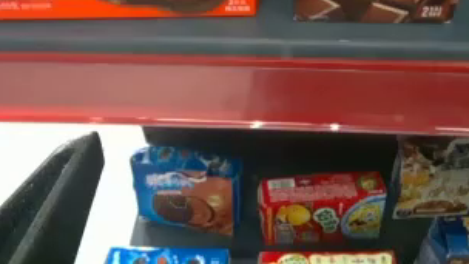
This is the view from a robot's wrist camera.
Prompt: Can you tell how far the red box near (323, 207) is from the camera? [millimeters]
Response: 616mm

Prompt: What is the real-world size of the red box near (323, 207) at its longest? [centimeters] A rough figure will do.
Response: 15cm

